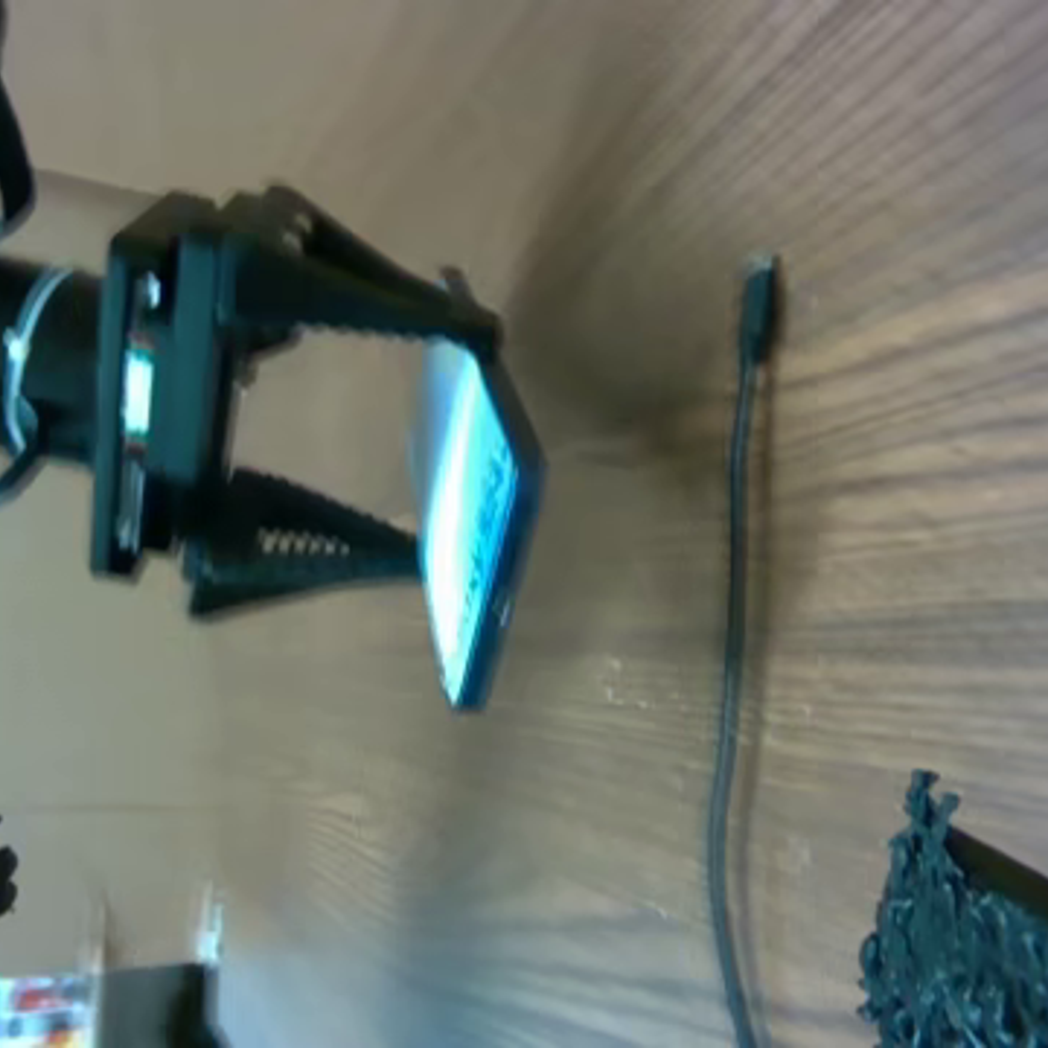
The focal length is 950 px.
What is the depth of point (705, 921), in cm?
27.8
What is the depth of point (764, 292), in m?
0.264
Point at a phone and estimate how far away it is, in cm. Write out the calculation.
Position in the image: (475, 438)
Edge pixels: (477, 359), (477, 708)
Apparent span = 708 − 359 = 349 px
True span ≈ 9.0 cm
Depth = focal length × true span / apparent span = 950 × 9.0 / 349 = 24.5 cm
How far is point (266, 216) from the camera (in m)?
0.246
